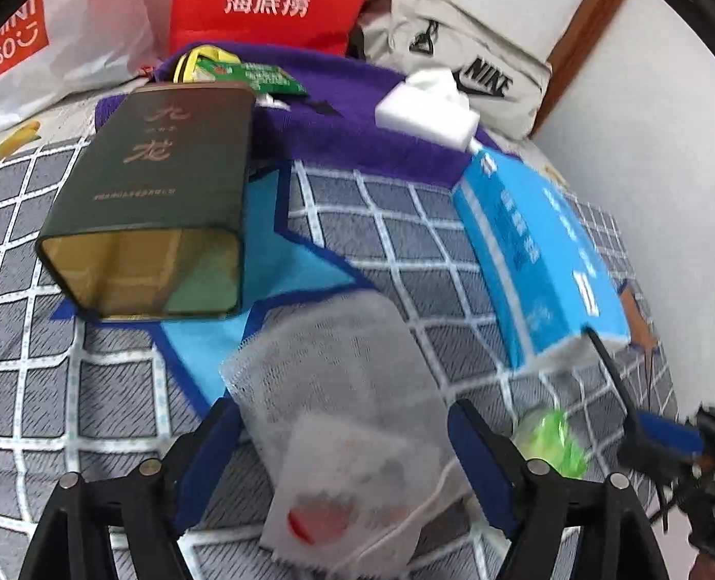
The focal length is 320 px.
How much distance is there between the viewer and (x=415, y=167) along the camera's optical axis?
22.6 cm

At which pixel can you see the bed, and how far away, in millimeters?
[401, 210], 213 millimeters

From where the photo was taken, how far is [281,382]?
0.397ft

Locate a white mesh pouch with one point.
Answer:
(344, 400)

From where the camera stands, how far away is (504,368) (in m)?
0.165

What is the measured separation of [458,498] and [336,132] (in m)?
0.223

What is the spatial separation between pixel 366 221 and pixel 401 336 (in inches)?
3.05

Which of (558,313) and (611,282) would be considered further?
(611,282)

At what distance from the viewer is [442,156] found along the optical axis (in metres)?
0.221

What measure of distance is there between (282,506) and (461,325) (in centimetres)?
13.4

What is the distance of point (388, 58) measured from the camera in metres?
0.341

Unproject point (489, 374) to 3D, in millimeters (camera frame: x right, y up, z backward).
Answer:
(73, -45, -158)

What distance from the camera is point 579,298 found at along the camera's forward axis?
5.46 inches

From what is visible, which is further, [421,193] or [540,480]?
[421,193]

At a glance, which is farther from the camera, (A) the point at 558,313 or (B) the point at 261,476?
(A) the point at 558,313

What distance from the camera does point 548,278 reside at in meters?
0.146

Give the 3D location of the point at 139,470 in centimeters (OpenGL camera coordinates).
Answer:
(-5.6, -4.5, -5.6)

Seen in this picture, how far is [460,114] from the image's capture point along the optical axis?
0.233 m

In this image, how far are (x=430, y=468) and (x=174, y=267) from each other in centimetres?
13.0
